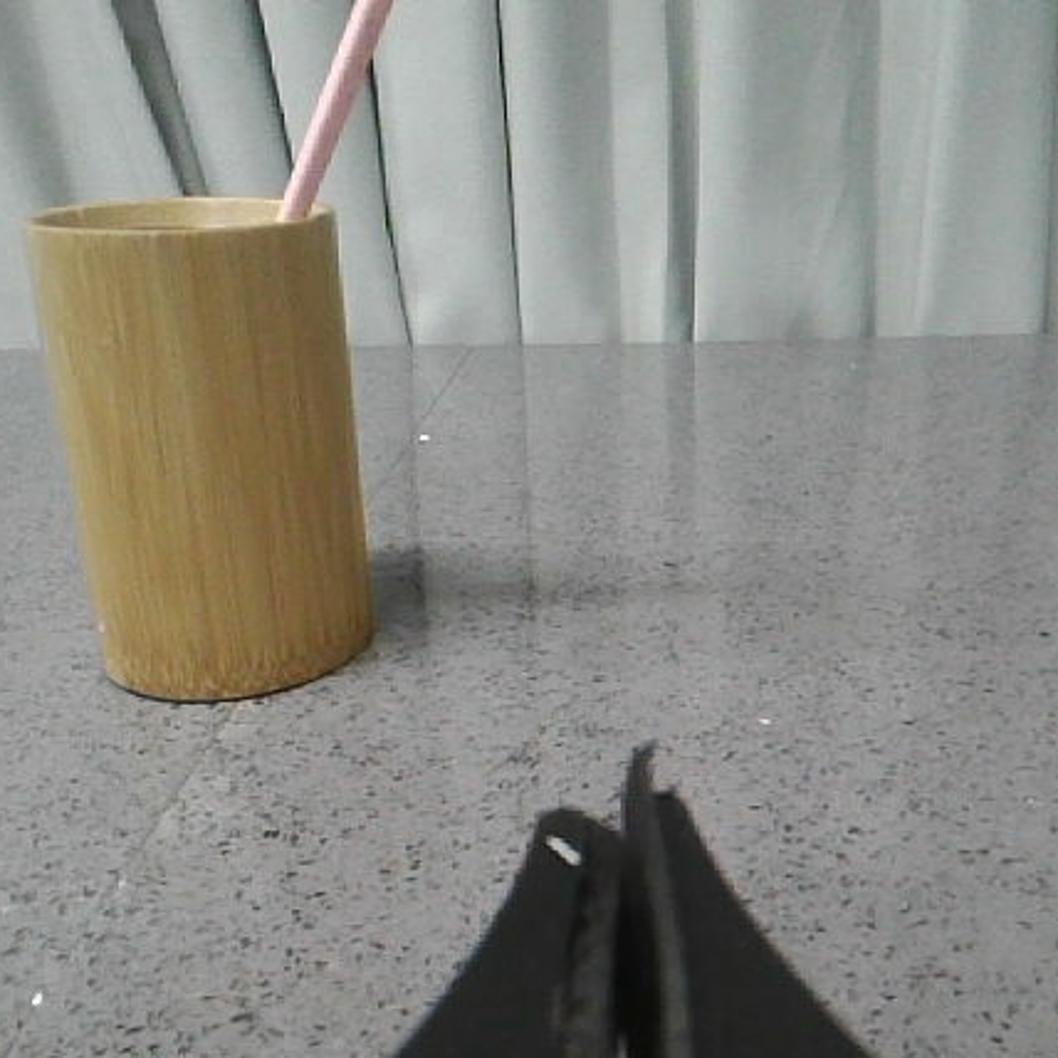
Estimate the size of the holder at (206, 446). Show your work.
Physical span ~ 15.1 cm
Edges: (175, 199), (236, 697)
Span in pixels = sqrt((236 - 175)**2 + (697 - 199)**2) = 502 px
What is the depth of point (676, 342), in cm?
76.3
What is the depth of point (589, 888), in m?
0.10
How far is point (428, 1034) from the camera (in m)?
0.08
